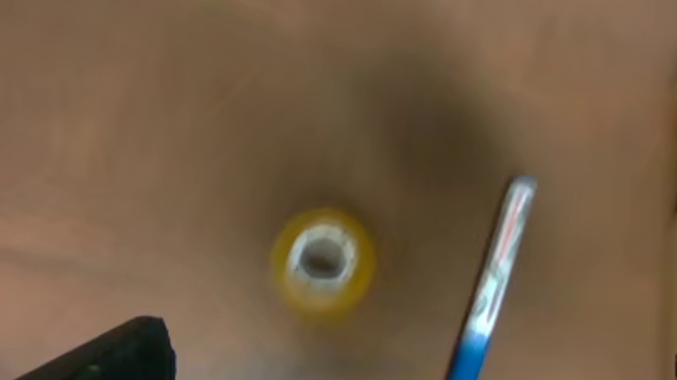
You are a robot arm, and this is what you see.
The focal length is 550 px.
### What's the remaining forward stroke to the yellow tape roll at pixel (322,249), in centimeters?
18.6

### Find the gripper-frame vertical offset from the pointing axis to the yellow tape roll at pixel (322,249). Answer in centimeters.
down by 11.3

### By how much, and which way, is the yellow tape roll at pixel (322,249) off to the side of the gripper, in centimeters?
left by 5.6

